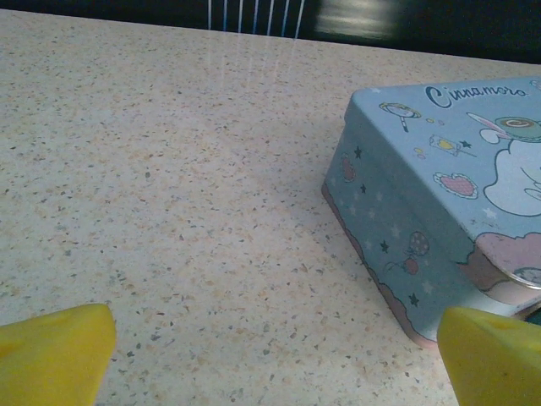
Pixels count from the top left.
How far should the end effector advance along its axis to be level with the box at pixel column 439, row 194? around 6 cm
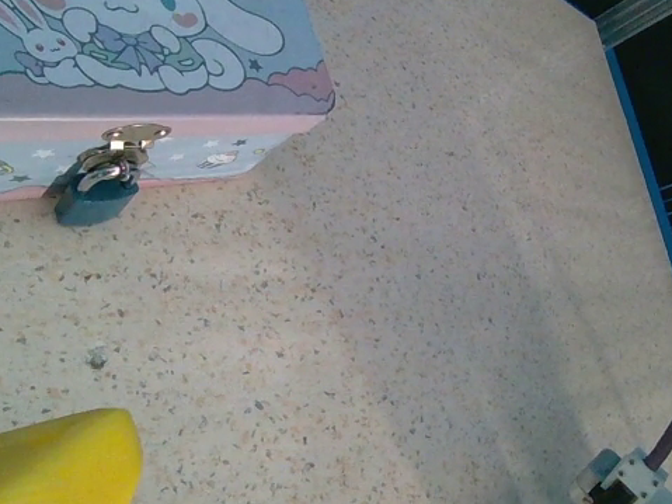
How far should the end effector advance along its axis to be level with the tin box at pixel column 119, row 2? around 13 cm
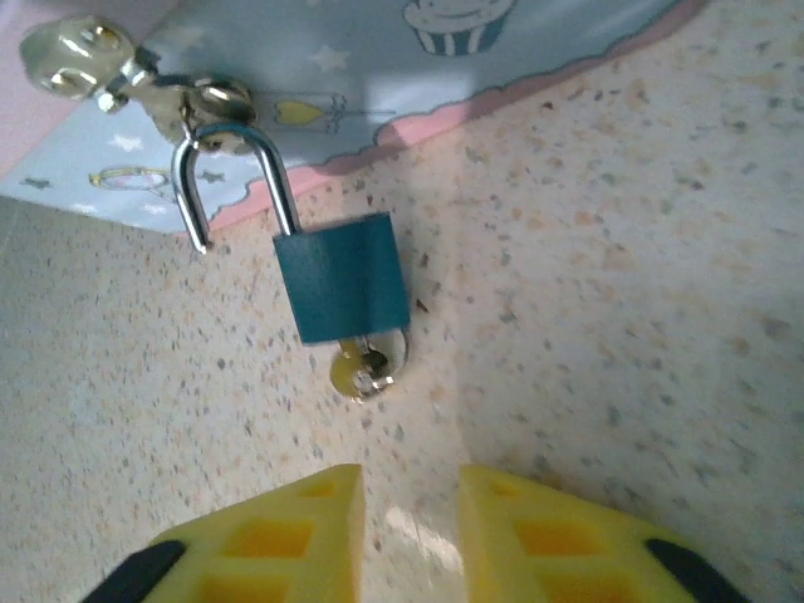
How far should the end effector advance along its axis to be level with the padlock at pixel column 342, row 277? around 2 cm
